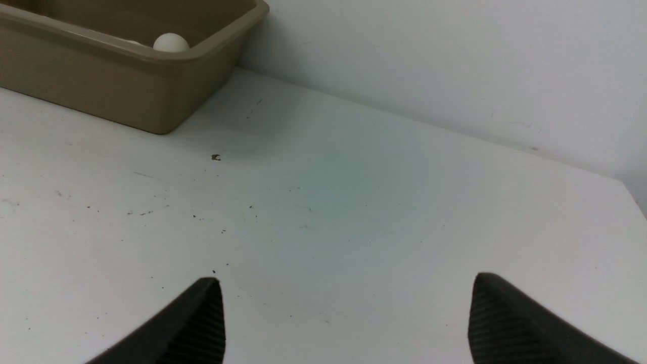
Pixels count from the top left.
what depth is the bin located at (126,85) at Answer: Roughly 0.398 m.
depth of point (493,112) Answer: Roughly 0.571 m.
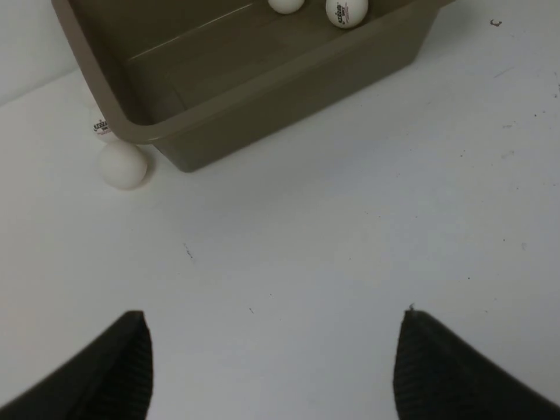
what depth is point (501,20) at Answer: Roughly 0.542 m.
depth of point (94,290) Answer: Roughly 0.406 m.
